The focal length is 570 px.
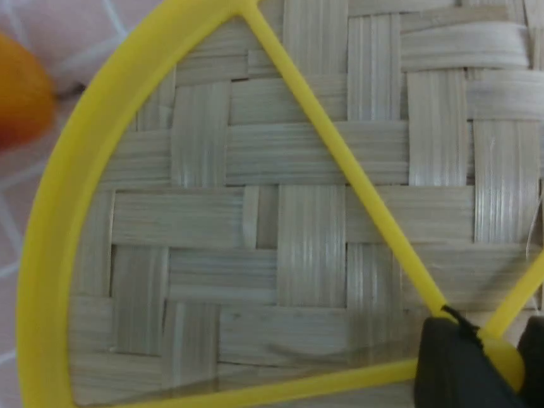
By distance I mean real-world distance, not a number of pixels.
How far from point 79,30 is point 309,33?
18.1cm

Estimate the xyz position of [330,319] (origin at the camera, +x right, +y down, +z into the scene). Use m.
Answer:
(0.015, 0.029, 0.145)

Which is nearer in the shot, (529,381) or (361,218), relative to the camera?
(529,381)

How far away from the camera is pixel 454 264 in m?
0.142

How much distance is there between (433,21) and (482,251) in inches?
2.44

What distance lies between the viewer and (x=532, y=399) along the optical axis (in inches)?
4.08

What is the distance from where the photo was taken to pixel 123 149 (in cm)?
16.3

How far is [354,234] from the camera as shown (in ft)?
0.483

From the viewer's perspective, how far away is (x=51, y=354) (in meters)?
0.158

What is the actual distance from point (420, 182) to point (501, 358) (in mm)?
50

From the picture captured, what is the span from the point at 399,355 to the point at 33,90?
0.686 feet

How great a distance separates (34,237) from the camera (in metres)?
0.162

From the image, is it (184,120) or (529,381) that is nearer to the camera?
(529,381)

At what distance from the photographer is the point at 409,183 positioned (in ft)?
0.483

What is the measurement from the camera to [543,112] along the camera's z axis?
0.146m

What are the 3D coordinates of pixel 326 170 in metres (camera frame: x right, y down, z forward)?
(0.015, -0.009, 0.151)

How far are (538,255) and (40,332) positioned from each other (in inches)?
5.27

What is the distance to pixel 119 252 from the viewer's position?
6.24 inches

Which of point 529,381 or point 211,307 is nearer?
point 529,381

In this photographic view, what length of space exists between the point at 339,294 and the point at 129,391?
6.3 centimetres

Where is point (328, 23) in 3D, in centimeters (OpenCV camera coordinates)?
(1.5, -5.0, 15.9)
